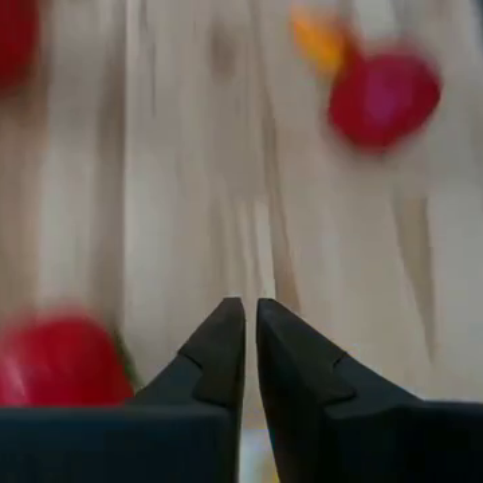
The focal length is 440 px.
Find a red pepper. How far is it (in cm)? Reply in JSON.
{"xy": [385, 98], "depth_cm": 25.7}
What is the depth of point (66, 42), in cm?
26.4
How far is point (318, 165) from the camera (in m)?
0.289
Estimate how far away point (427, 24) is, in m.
0.365
